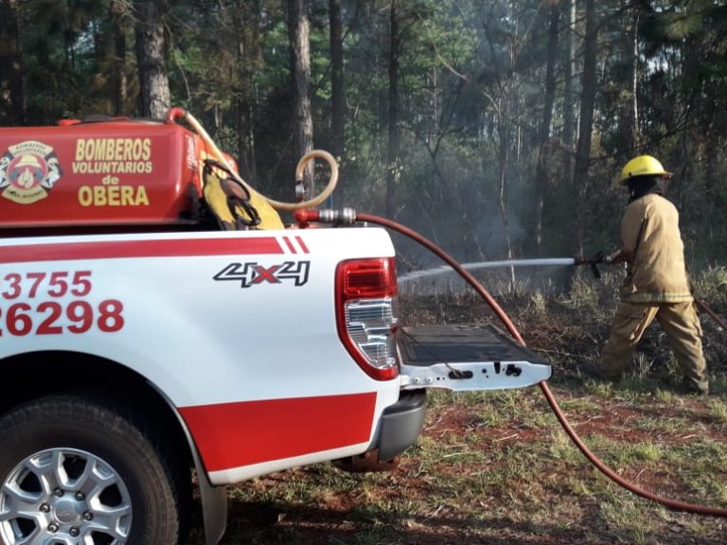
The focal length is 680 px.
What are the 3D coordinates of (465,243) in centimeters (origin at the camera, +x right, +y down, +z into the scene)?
(325, -92, 2139)

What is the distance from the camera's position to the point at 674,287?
5.36 meters

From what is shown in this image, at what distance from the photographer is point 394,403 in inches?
111

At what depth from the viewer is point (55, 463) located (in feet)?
8.96

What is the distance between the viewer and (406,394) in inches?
116

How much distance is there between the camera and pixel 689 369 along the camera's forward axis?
5.37 m

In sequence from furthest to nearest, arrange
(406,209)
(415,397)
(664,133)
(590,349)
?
(406,209) > (664,133) > (590,349) > (415,397)

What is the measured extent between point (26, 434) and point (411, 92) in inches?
878

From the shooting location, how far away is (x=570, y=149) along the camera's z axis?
18455mm

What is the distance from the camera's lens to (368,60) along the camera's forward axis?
24595 mm

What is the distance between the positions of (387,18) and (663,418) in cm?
1638

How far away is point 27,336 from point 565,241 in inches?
610

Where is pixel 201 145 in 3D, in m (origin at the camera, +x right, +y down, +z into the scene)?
(-0.82, -0.65, 3.47)

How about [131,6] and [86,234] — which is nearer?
[86,234]

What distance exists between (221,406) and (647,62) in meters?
12.7

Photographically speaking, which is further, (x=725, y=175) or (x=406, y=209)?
(x=406, y=209)

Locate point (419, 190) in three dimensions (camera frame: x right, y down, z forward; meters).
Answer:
(1.96, -2.83, 23.28)

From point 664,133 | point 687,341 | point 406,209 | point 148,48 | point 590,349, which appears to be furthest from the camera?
point 406,209

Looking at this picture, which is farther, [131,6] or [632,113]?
[632,113]

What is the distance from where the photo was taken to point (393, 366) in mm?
2790

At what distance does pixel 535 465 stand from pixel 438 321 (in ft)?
11.9

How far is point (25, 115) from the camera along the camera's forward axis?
51.2 ft

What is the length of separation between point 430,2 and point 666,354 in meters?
13.9
